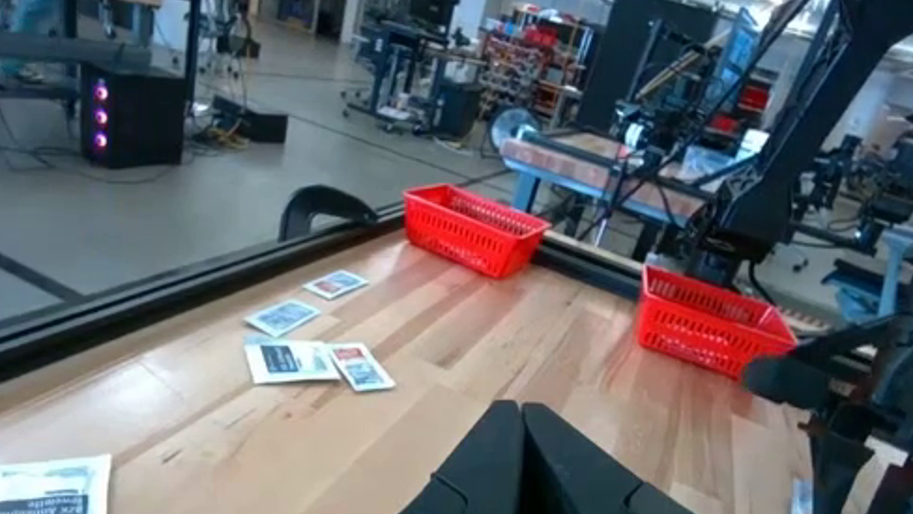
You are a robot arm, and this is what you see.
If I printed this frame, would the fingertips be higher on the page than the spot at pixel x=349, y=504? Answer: Yes.
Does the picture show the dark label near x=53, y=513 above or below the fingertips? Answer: Below.
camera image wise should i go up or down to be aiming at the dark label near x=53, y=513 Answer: Down.
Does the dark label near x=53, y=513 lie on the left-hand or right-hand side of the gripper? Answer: Left.
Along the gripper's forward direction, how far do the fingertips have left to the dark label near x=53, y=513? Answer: 11.9 cm.
